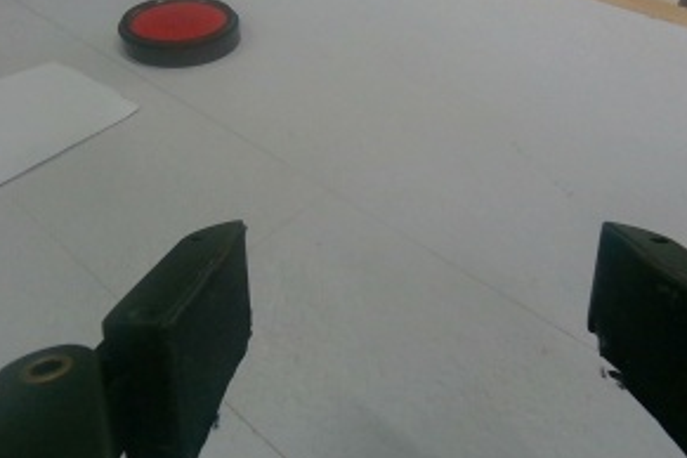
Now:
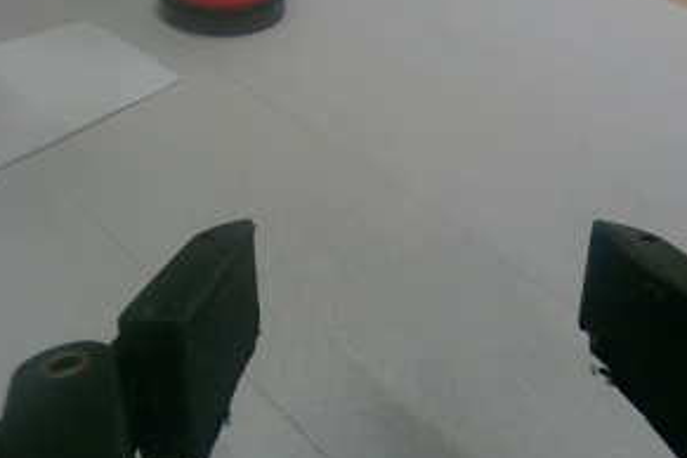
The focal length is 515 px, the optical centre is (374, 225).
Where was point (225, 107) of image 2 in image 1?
[180, 132]
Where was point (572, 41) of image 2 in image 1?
[514, 48]
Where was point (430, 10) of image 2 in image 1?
[379, 29]
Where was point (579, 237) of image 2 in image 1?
[510, 228]
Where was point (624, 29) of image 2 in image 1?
[565, 33]
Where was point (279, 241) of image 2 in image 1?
hidden
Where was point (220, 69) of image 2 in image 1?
[177, 97]
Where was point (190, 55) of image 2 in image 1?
[149, 86]
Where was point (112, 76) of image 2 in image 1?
[76, 111]
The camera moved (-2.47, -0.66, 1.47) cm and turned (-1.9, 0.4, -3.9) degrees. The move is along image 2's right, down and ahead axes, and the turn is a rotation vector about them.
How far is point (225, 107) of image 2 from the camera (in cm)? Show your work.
Same point in image 1: (180, 132)
Lens distortion: small
Corrected for the turn = (180, 132) rotated by (1.9, -0.4, 3.9) degrees = (182, 101)
Shift in x = 182 - 225 = -43 px
Pixels from centre = 182 - 374 = -192 px
Depth = (focal length * move right - pixels from centre * move ahead) / shift = (515 * (-2.47) - (-192) * 1.47) / (-43) = (-1272.05 - (-282.24)) / (-43) = -989.81 / (-43) = 23.0 cm
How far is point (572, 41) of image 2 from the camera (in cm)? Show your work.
Same point in image 1: (514, 48)
Lens distortion: small
Corrected for the turn = (514, 48) rotated by (1.9, -0.4, 3.9) degrees = (524, 39)
Shift in x = 524 - 572 = -48 px
Pixels from centre = 524 - 374 = 150 px
Depth = (focal length * move right - pixels from centre * move ahead) / shift = (515 * (-2.47) - 150 * 1.47) / (-48) = (-1272.05 - 220.5) / (-48) = -1492.55 / (-48) = 31.1 cm
